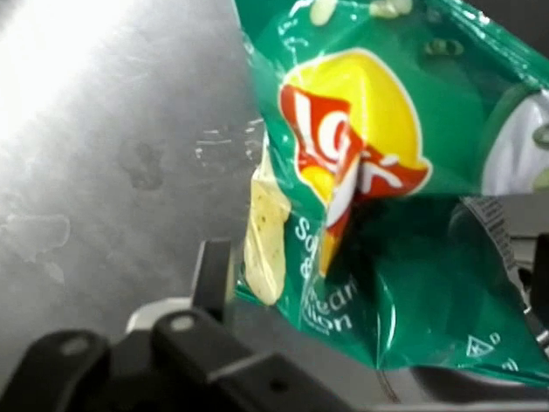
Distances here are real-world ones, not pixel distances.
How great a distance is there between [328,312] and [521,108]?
8.2cm

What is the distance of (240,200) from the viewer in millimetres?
258

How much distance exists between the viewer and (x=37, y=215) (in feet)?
0.910

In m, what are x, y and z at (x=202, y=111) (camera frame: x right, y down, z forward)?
(-0.028, -0.036, 0.243)

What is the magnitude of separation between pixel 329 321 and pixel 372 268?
21 mm

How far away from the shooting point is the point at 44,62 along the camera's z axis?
0.803 ft

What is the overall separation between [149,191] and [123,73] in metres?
0.050

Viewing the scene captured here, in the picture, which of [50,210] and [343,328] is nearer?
[343,328]

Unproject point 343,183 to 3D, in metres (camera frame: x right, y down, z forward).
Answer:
(0.017, -0.005, 0.154)

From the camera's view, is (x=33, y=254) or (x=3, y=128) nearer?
(x=3, y=128)

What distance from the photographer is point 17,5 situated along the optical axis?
0.770ft

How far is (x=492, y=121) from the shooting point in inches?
5.72

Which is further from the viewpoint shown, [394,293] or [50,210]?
[50,210]

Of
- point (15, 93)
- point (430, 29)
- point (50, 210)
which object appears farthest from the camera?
point (50, 210)

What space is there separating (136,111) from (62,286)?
9.7 centimetres

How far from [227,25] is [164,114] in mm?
44

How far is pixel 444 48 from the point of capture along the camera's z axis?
0.473 feet

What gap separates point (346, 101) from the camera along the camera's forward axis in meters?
0.148

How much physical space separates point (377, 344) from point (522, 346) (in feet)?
0.142

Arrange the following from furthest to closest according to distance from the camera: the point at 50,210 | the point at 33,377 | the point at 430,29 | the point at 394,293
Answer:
the point at 50,210 → the point at 394,293 → the point at 430,29 → the point at 33,377

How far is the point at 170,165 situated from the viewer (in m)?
0.256

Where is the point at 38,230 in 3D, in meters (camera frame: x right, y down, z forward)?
(-0.105, 0.011, 0.281)

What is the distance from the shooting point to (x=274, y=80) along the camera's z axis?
0.521ft
